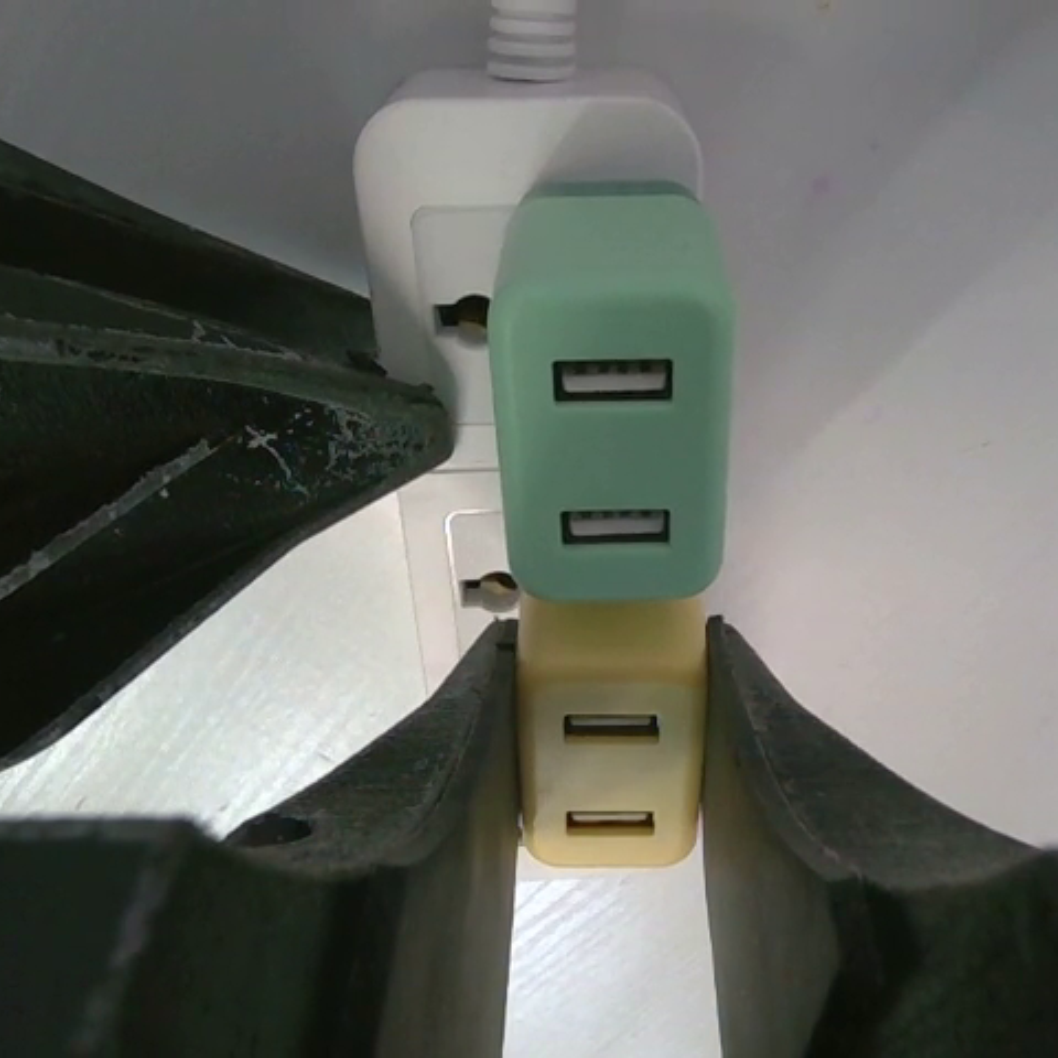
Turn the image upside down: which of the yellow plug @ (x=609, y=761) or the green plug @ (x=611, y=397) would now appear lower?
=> the green plug
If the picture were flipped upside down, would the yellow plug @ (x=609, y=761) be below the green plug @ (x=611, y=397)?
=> no
